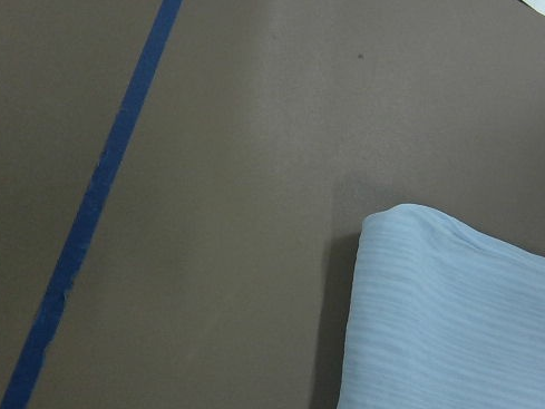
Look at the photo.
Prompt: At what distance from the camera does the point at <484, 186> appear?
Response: About 34.1 centimeters.

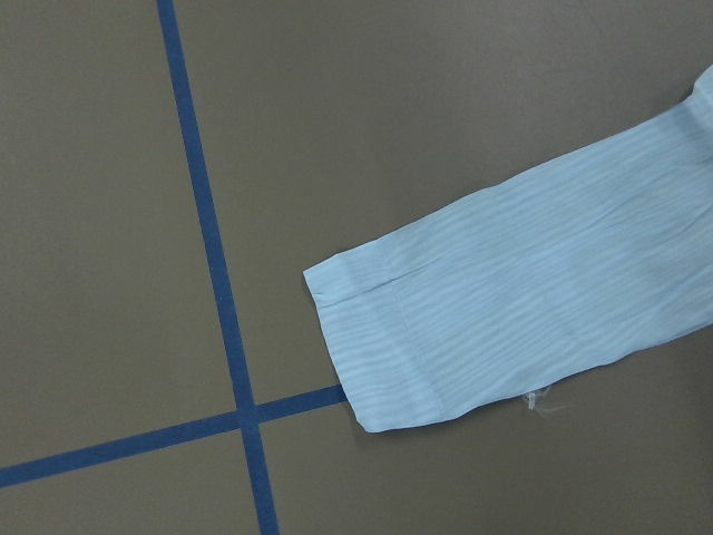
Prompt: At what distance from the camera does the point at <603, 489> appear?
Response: About 30.1 centimeters.

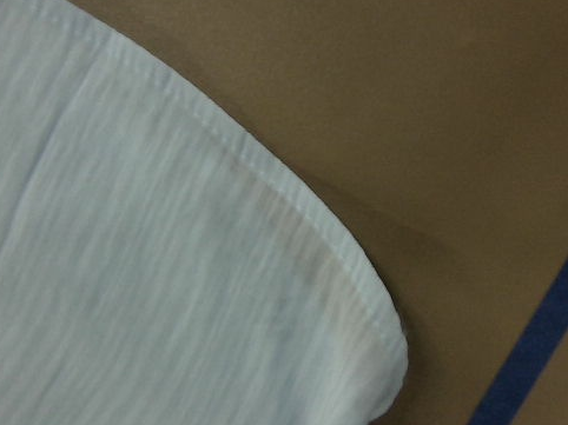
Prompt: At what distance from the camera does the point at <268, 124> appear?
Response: About 16.1 centimeters.

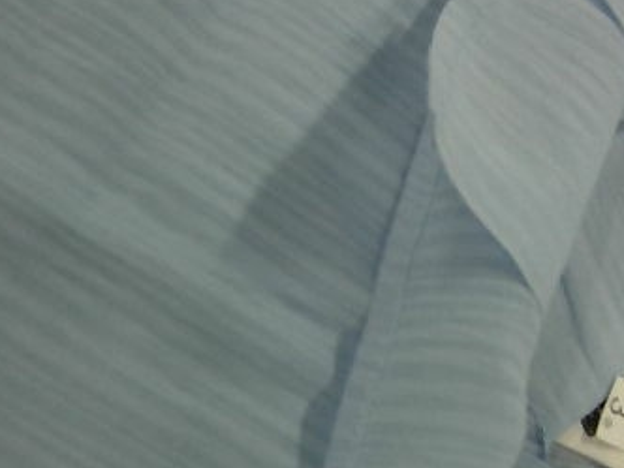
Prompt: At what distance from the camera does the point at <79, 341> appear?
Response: About 17.3 centimeters.

